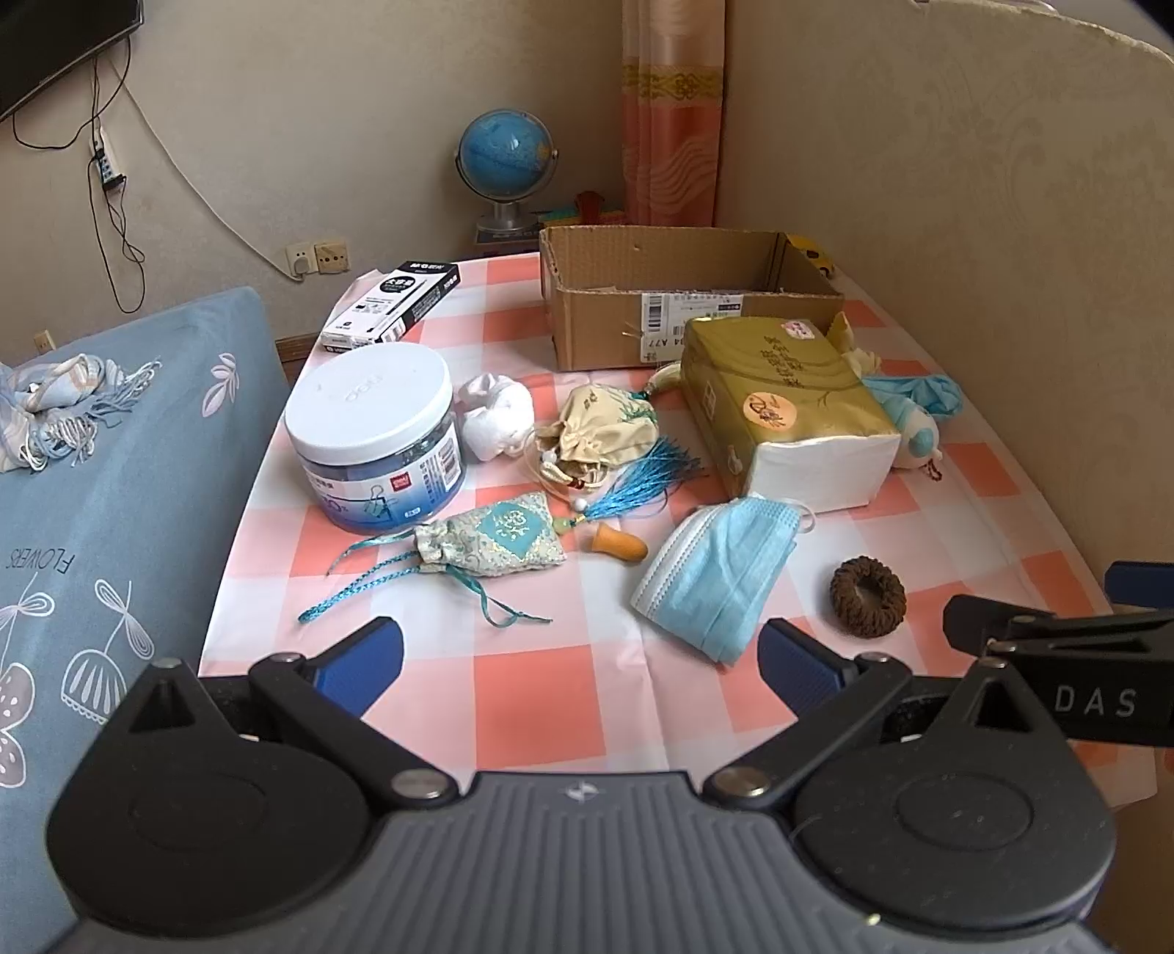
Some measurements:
**Camera-to-cardboard box @ (405, 296) range? (in mm) A rough figure will do.**
470 millimeters

**Determine whether the blue face mask is wider than 30 millimeters.**
yes

**Let me know the depth of the blue face mask. (in mm) A rough figure will do.**
244 millimeters

**Can you measure the blue face mask @ (706, 584) to the cardboard box @ (405, 296)? (in mm) A rough figure will do.**
389 millimeters

